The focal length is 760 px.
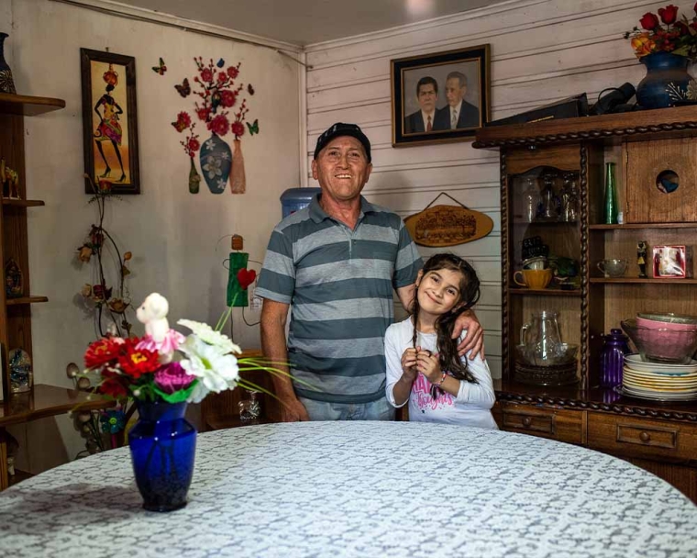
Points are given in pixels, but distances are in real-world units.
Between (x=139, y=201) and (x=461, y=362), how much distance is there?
2.10 meters

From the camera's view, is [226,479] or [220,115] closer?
[226,479]

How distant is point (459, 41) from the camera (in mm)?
4059

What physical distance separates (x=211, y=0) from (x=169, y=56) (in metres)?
0.41

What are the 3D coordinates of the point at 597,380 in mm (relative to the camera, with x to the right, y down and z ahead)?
(1114, 453, 3400)

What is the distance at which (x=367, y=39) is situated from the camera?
4445mm

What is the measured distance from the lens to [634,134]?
3.11m

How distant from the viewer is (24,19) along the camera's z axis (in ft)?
10.9

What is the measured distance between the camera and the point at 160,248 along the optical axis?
392 cm

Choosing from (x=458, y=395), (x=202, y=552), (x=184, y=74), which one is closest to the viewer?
(x=202, y=552)

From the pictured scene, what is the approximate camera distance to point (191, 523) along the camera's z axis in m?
1.46

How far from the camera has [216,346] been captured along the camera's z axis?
1492 mm

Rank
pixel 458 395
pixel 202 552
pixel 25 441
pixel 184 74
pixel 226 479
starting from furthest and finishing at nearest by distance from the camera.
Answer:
1. pixel 184 74
2. pixel 25 441
3. pixel 458 395
4. pixel 226 479
5. pixel 202 552

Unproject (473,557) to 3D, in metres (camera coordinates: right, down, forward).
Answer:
(0.21, 0.47, 1.29)

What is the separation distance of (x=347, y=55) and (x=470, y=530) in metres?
3.64

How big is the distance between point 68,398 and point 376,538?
2.01 meters

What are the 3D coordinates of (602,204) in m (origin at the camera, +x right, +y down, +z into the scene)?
(1.15, -0.34, 3.44)

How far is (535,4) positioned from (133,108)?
2.06 metres

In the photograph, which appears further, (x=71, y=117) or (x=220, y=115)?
(x=220, y=115)

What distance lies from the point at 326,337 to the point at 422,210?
69.2 inches

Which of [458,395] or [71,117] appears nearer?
[458,395]

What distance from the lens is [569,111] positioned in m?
3.27

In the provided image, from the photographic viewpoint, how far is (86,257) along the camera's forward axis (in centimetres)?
346
